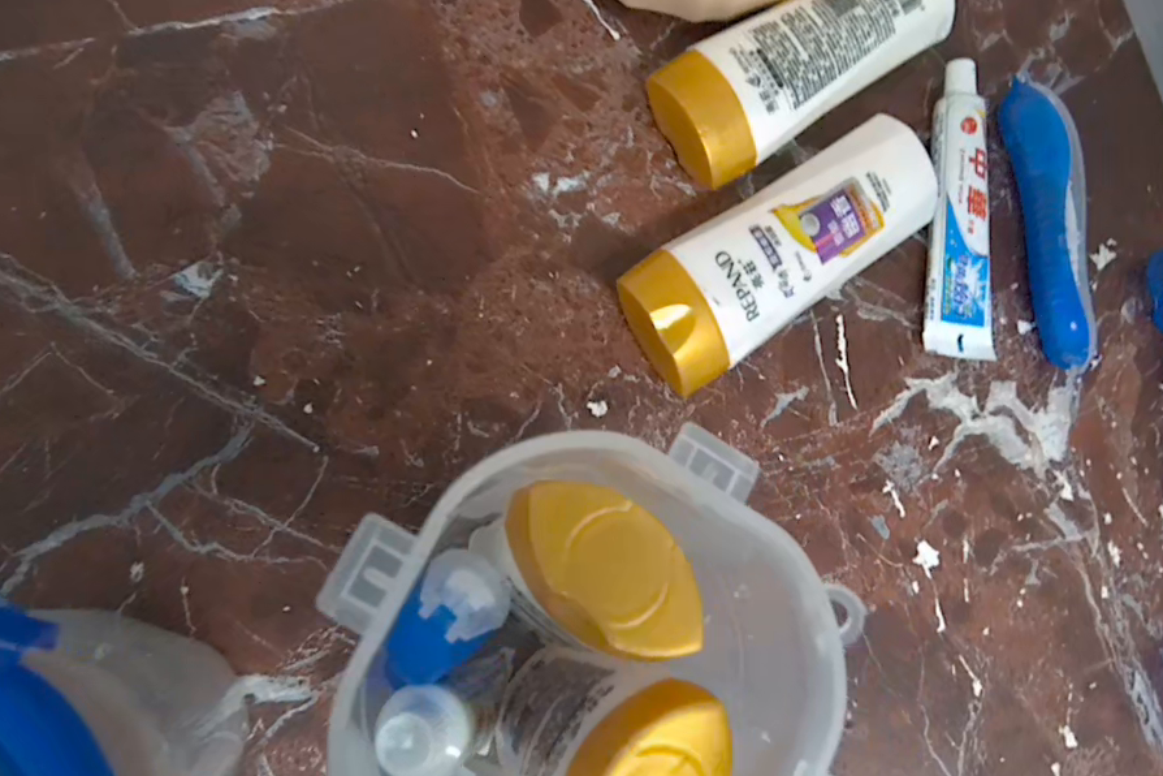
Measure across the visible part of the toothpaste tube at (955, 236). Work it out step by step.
Actual span ~ 10.5 cm
Edge pixels: (950, 63), (959, 357)
Span in the image = sqrt((959 - 950)**2 + (357 - 63)**2) = 294 px
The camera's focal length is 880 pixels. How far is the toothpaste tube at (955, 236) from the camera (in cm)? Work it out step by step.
Distance from the camera = focal length * actual span / span in the image = 880 * 10.5 / 294 = 31.4 cm
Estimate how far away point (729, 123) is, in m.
0.288
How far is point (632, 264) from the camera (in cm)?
29.6
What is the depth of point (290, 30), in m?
0.275
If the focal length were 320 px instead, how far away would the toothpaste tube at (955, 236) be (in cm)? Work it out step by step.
Distance from the camera = focal length * actual span / span in the image = 320 * 10.5 / 294 = 11.4 cm
